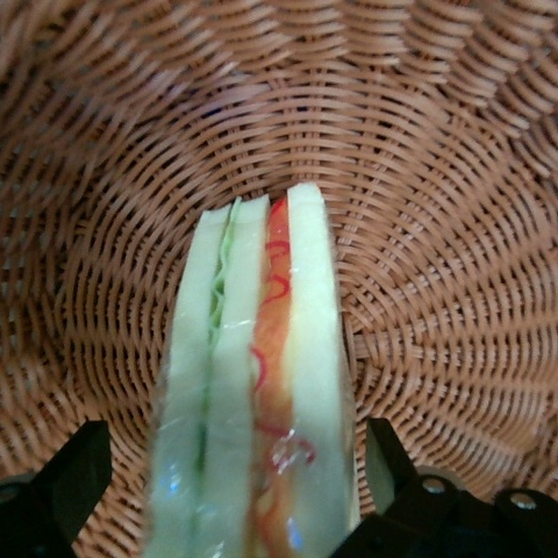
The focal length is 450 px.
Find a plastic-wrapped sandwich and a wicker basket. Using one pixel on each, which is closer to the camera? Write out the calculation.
Plastic-wrapped sandwich: pixel (252, 473), depth ≈ 11.5 cm
Wicker basket: pixel (480, 138), depth ≈ 16.8 cm
Comparison: 11.5 < 16.8
Answer: plastic-wrapped sandwich
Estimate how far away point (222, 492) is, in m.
0.114
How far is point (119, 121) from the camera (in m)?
0.164
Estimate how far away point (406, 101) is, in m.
0.167
